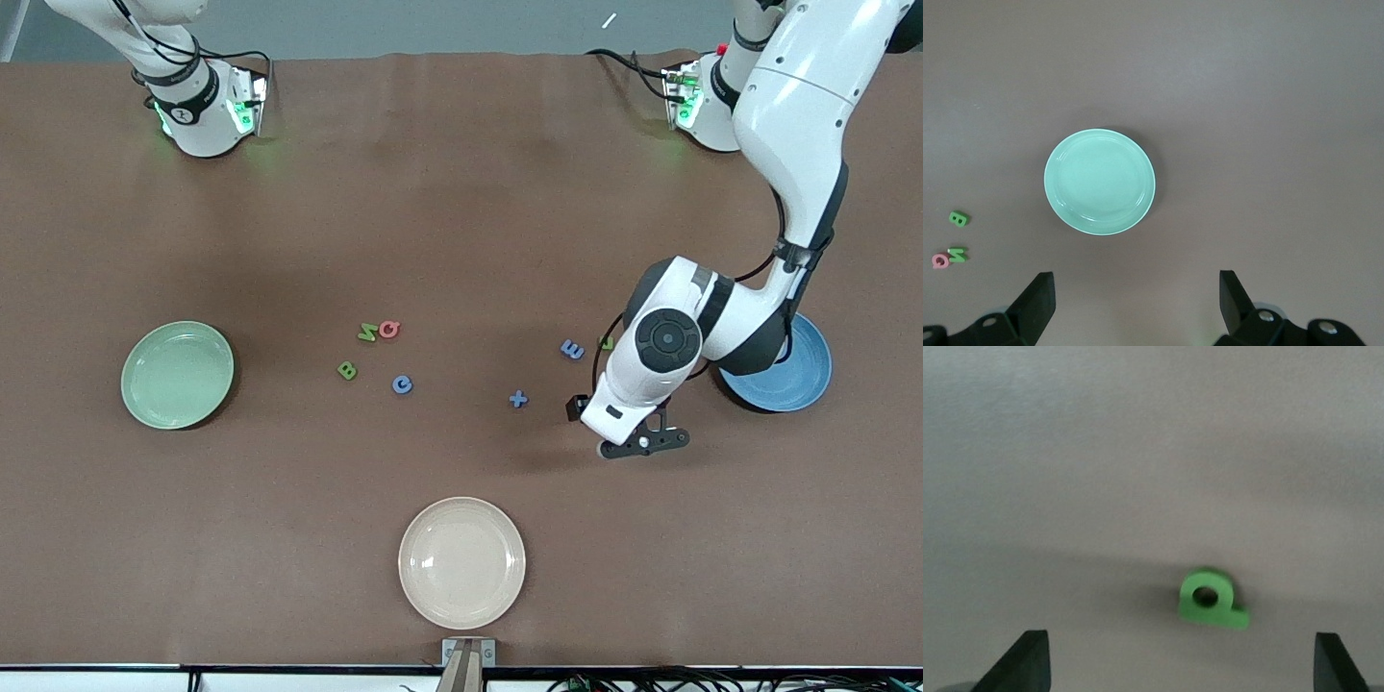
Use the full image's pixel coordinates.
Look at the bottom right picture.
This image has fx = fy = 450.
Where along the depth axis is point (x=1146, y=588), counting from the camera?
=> around 21.3cm
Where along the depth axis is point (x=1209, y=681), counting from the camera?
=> around 21.9cm
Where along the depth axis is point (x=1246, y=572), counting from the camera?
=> around 20.4cm
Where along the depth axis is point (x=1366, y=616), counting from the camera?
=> around 20.0cm
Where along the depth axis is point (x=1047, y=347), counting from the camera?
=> around 19.6cm
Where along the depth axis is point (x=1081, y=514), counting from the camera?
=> around 21.0cm
